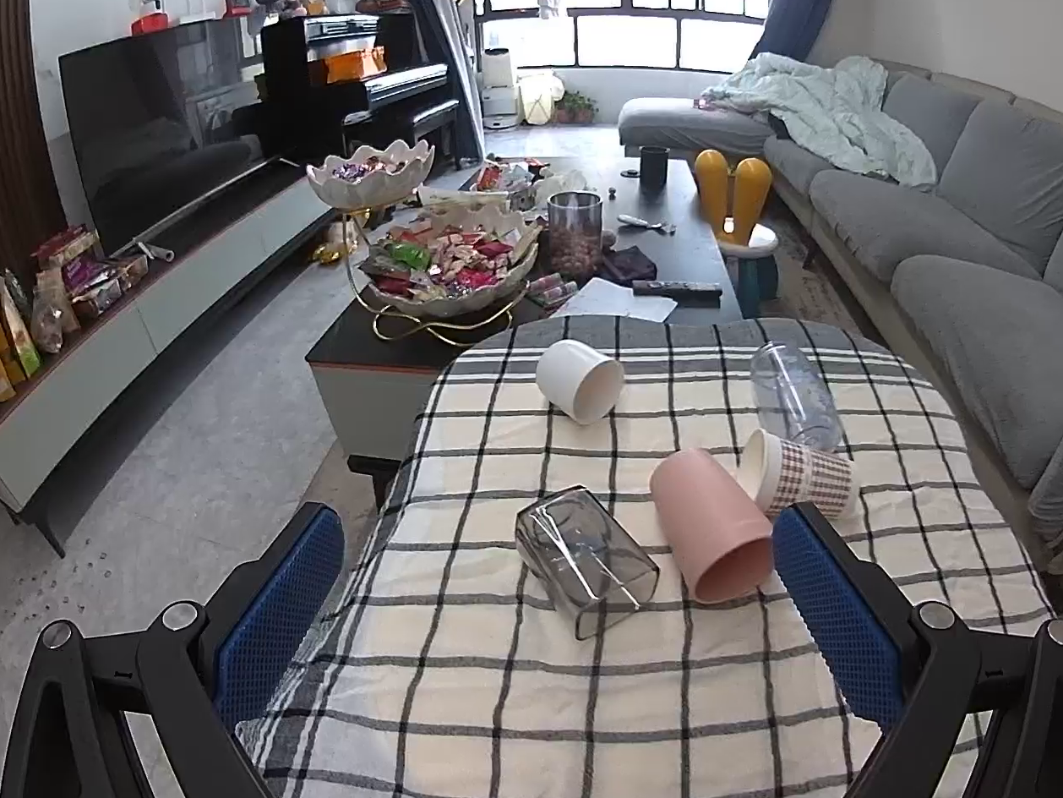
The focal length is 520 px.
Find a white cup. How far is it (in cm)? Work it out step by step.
Pixel: (585, 382)
Endpoints: (540, 359), (615, 402)
Size in pixels = √((615 - 540)² + (402 - 359)²) = 86 px
Real size ≈ 8.4 cm
Distance = focal length × real size / size in pixels = 520 × 8.4 / 86 = 50.8 cm
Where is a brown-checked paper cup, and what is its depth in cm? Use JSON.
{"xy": [782, 473], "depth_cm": 36.0}
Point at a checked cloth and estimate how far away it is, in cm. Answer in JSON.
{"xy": [444, 733], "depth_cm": 26.1}
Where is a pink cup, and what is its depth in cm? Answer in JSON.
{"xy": [716, 531], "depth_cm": 31.8}
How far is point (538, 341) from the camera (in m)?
0.61
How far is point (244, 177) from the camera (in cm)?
191.3
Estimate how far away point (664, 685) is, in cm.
28.7
